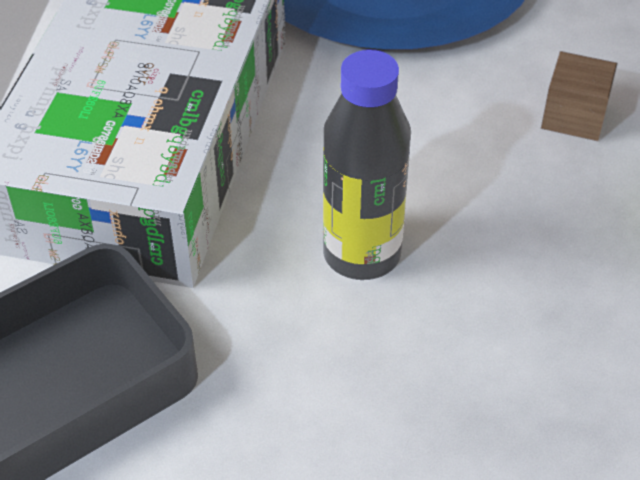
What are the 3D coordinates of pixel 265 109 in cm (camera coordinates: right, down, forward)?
(-3.7, -8.9, 78.1)

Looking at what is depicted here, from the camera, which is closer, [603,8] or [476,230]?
[476,230]

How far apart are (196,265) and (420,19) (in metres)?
0.28

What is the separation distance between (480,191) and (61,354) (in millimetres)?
280

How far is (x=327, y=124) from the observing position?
0.62 meters

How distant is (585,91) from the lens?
2.411 feet

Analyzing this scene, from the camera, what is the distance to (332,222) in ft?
2.15

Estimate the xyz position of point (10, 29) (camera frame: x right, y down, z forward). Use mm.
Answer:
(-492, -335, 1813)

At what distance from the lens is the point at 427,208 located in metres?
0.72

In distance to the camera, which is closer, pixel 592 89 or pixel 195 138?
pixel 195 138

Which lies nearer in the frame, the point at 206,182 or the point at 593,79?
the point at 206,182

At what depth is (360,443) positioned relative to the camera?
606mm

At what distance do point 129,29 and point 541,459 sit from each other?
0.37m

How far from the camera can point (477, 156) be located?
0.75 m

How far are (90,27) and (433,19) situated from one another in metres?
0.25

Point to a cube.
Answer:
(578, 95)

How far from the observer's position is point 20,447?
1.848 feet

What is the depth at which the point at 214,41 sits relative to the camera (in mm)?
725
